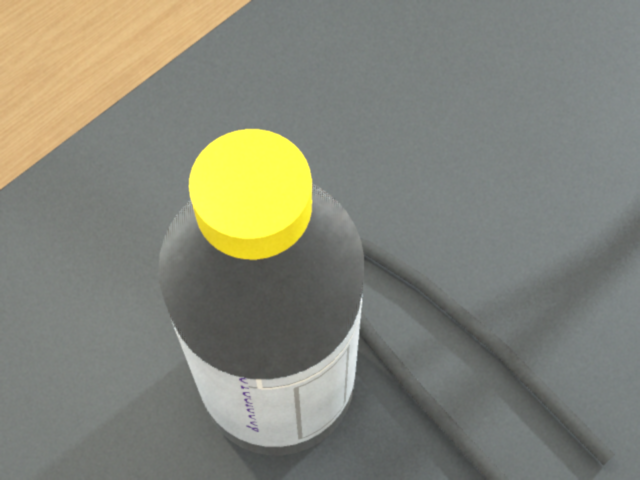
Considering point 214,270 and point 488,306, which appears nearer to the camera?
point 214,270

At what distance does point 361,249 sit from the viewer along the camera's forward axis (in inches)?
12.27

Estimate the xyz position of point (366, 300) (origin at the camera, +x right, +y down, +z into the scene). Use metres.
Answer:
(0.019, 0.024, 0.433)

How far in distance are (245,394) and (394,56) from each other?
205 mm

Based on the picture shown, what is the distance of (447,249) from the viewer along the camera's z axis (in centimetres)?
44.2

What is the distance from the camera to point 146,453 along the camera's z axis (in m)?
0.408

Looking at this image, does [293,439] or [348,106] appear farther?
[348,106]

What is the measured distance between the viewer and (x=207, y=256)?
281mm

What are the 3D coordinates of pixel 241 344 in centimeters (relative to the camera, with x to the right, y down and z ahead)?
(-2.2, 2.9, 29.5)

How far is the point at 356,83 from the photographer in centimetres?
47.4

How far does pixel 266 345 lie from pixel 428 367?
14.1cm

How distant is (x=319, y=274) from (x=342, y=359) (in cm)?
5.5

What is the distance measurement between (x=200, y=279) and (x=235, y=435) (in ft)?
0.402

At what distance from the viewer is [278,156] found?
0.266 m

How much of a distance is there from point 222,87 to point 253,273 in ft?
0.693

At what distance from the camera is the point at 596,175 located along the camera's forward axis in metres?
0.455

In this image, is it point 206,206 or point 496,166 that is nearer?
point 206,206

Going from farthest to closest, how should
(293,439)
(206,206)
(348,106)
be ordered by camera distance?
1. (348,106)
2. (293,439)
3. (206,206)

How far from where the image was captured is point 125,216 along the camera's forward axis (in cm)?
44.8

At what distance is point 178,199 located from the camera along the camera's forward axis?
451 mm

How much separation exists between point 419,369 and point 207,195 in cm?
18.3

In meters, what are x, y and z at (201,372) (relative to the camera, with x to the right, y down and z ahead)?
(-0.037, 0.041, 0.335)

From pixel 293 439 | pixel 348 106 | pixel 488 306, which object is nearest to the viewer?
pixel 293 439
